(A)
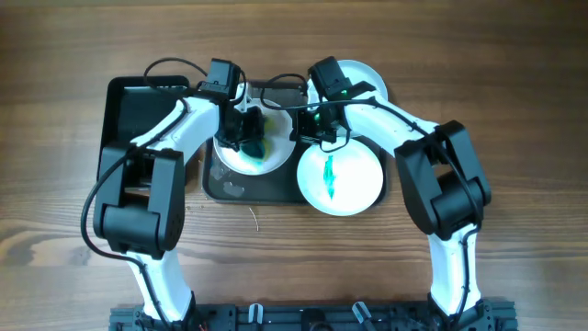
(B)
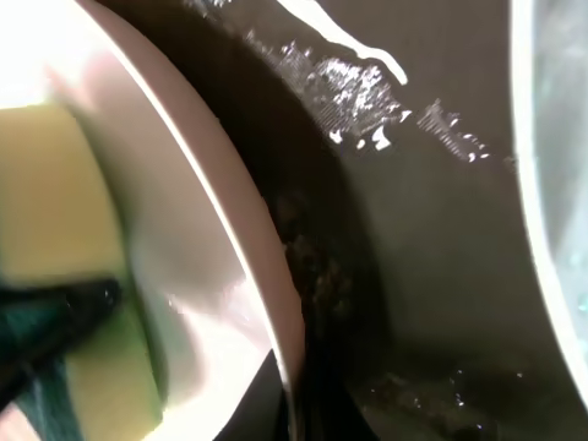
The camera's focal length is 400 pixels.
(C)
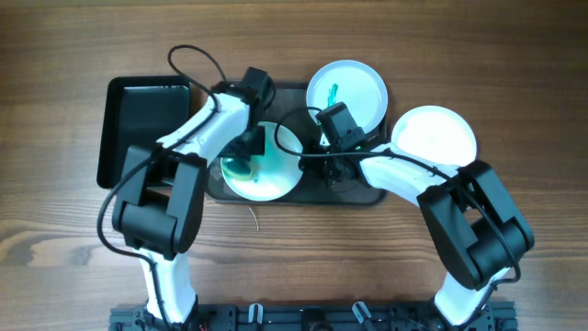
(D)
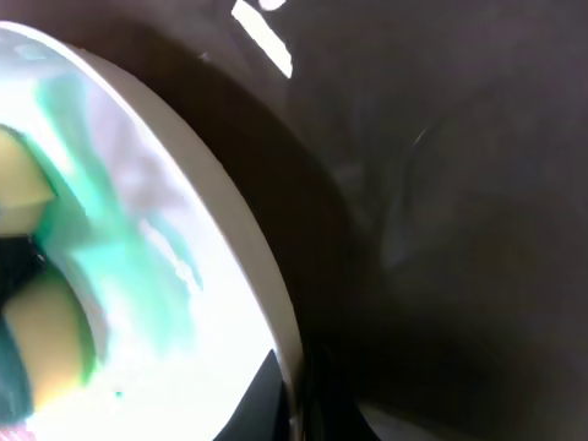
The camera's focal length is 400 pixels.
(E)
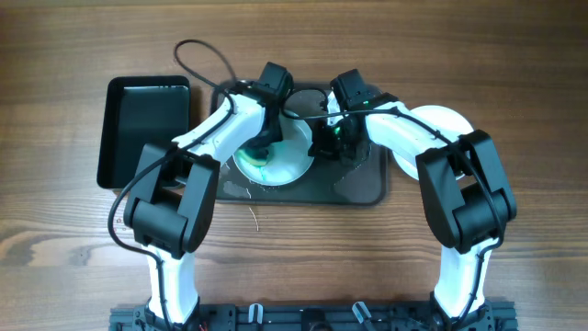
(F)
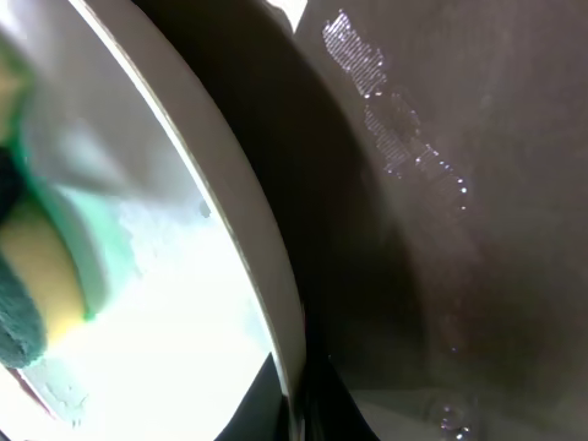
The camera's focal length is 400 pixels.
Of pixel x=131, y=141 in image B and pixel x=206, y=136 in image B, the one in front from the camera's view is pixel x=206, y=136 in image B.
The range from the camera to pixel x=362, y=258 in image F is 77 mm.
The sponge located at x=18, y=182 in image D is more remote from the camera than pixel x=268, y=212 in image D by 40 mm.
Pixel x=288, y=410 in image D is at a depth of 71 mm.
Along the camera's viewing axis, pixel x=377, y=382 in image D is 91 mm out.
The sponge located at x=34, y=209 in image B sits 96 mm from the camera.
